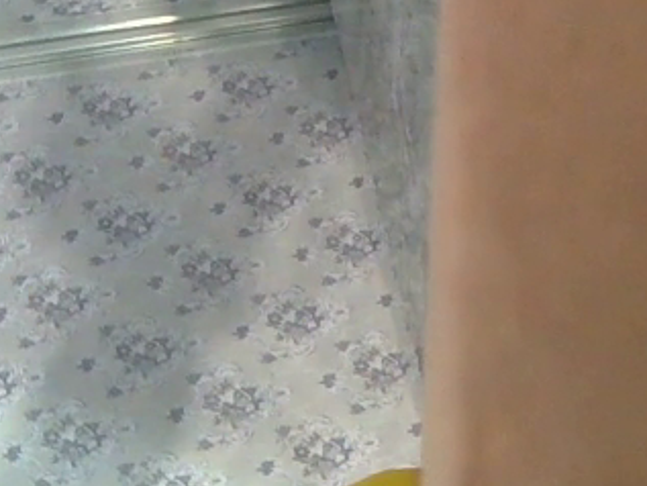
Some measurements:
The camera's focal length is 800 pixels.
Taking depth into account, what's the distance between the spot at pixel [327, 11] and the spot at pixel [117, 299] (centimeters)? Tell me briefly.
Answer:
approx 33.6 cm
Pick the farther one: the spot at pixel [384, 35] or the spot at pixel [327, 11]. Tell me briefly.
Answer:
The spot at pixel [327, 11], I'd say.
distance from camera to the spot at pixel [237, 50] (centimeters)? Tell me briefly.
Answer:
Somewhere near 79.2 cm.
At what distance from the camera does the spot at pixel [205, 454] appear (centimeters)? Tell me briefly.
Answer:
Maybe 68.7 cm.
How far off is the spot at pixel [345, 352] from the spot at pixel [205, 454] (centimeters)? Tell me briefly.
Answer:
About 14.4 cm.
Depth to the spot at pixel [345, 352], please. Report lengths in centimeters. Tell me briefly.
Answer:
Maybe 71.3 cm.
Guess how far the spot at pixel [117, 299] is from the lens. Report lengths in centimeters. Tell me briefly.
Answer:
About 72.3 cm.
